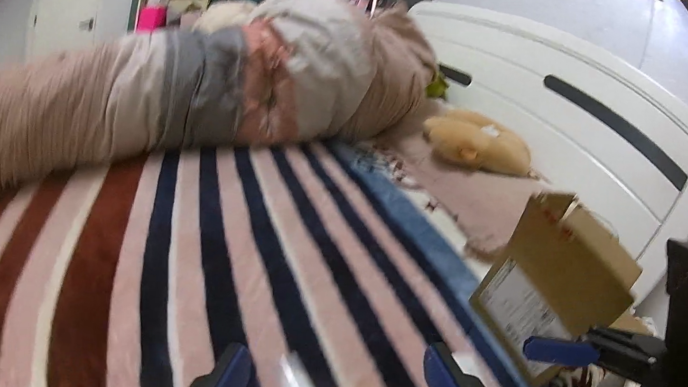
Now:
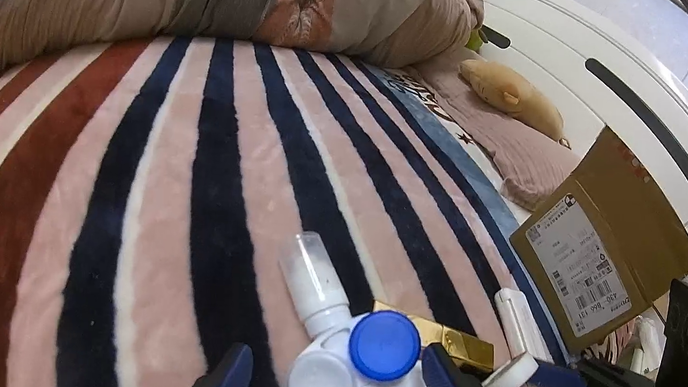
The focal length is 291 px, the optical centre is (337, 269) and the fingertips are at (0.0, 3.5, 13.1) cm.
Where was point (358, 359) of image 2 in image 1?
out of view
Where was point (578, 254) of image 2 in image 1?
[524, 309]
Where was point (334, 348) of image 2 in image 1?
out of view
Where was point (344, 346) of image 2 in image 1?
out of view
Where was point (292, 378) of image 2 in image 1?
out of view
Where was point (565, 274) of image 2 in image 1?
[516, 326]
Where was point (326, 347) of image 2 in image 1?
out of view
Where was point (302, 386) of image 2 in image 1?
out of view
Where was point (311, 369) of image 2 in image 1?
out of view
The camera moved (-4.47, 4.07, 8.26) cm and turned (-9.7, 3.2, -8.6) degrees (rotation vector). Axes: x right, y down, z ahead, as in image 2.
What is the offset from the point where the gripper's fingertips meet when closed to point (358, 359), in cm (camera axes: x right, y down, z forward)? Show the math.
Same point in image 1: out of view, so can't triangulate
Depth ≈ 11.1 cm
Right of the camera ≈ 0.9 cm
Down from the camera ≈ 3.6 cm
Offset = (right, down, depth) - fingertips = (0.9, 3.6, 11.1) - (0.0, 3.5, 13.1) = (0.9, 0.1, -2.0) cm
Would closing now pinch that exact spot? yes
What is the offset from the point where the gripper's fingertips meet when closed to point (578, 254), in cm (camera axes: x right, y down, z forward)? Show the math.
Same point in image 1: (524, 309)
Lens distortion: too large to triangulate
Depth ≈ 20.7 cm
Right of the camera ≈ 23.1 cm
Down from the camera ≈ -1.4 cm
Offset = (right, down, depth) - fingertips = (23.1, -1.4, 20.7) - (0.0, 3.5, 13.1) = (23.1, -4.9, 7.6) cm
Would closing now pinch that exact spot? no
